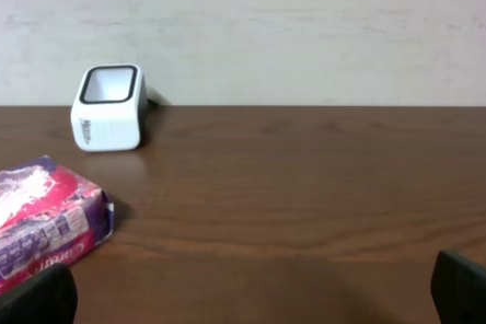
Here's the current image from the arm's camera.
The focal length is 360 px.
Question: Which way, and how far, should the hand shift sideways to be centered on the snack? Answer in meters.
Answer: 0.176 metres left.

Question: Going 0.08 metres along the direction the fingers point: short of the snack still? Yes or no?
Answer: Yes.

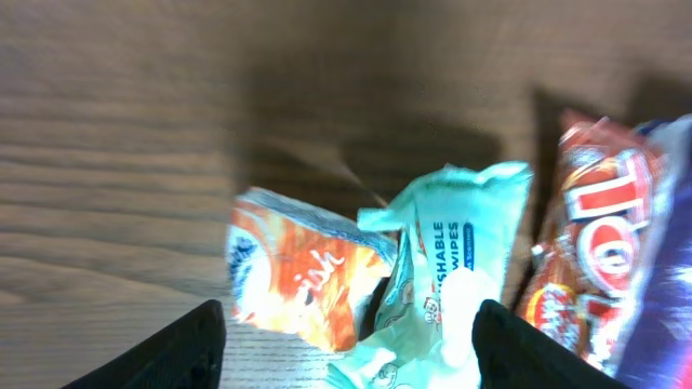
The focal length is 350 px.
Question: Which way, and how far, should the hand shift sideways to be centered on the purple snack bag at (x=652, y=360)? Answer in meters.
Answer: 0.118 metres right.

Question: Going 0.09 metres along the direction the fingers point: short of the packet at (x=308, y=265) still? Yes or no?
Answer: No.

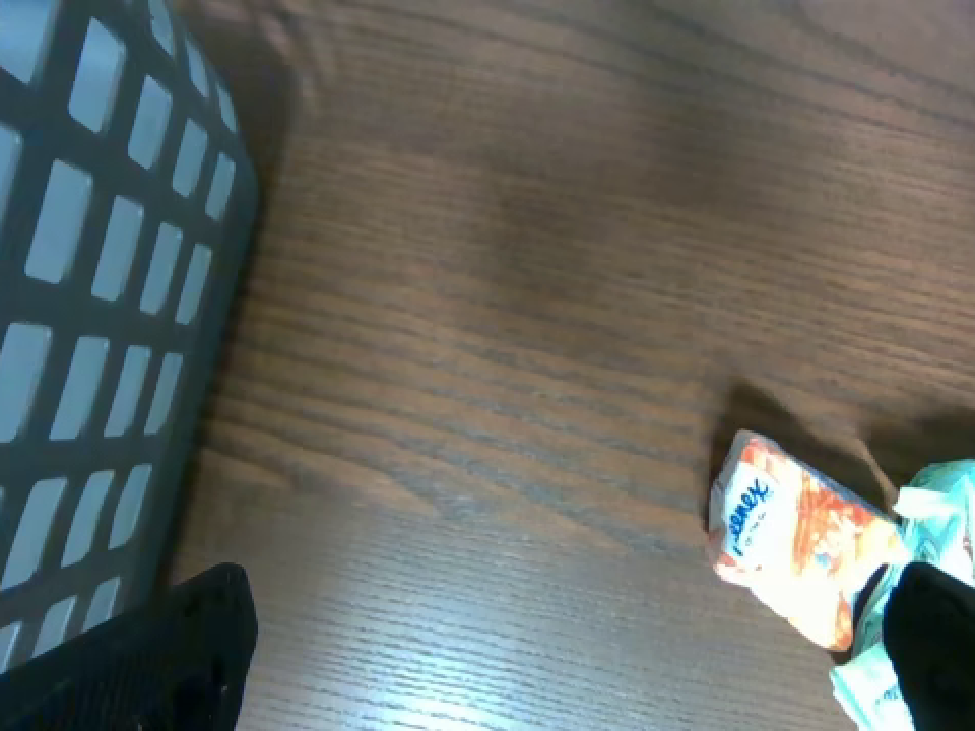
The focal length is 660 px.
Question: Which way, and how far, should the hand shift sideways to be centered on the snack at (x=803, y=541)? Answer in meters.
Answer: 0.079 metres right.

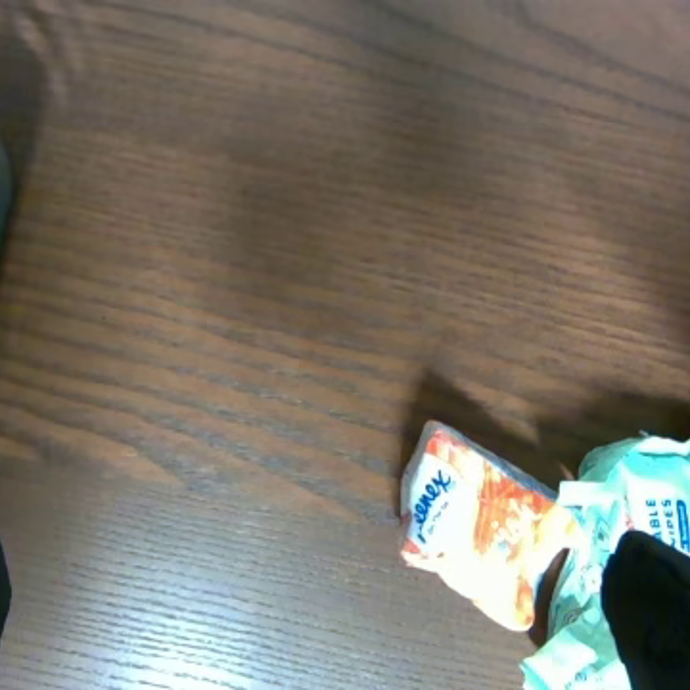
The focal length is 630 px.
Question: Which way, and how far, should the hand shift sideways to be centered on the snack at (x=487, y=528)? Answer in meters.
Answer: 0.064 metres right.

